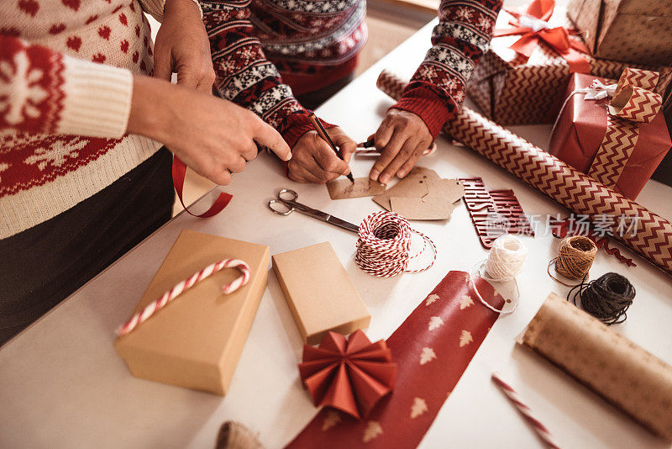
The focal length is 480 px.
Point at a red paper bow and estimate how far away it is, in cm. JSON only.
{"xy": [348, 372], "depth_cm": 46.7}
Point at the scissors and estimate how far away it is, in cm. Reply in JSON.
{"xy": [303, 208], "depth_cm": 65.5}
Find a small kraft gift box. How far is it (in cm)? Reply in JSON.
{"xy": [196, 315], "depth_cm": 47.6}
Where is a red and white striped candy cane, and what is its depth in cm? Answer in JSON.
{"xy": [187, 286], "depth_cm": 49.3}
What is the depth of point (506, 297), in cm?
57.4
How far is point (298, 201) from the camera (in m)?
0.677
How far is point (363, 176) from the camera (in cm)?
72.3
